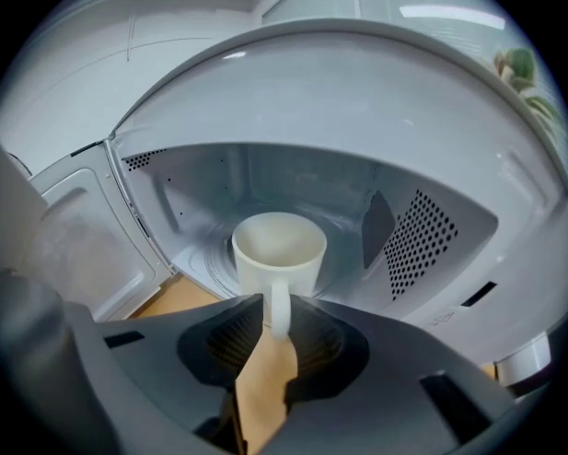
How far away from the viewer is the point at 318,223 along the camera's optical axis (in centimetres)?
30.2

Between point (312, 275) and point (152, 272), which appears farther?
point (152, 272)

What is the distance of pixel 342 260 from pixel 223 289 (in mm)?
192

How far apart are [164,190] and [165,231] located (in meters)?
0.066

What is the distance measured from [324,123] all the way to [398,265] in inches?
4.51

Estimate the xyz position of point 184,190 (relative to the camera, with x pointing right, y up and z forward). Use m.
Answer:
(-0.172, 0.065, 0.205)

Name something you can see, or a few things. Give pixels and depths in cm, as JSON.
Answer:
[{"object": "cream ceramic cup", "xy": [278, 247], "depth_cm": 15.2}, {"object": "round turntable", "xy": [200, 262], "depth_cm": 20.6}]

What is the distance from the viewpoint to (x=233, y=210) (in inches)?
12.74

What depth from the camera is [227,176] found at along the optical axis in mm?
296

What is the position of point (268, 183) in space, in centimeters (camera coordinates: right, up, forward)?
(-4.0, 11.2, 34.6)

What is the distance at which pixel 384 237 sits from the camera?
0.125m

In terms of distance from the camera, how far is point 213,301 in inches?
7.86

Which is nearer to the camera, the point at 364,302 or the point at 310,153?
the point at 364,302

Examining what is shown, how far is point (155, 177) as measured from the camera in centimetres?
14.0

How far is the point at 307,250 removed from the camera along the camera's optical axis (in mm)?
141

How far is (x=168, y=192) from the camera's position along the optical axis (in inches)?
6.81

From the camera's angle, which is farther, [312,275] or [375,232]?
[375,232]

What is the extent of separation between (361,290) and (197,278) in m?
0.223
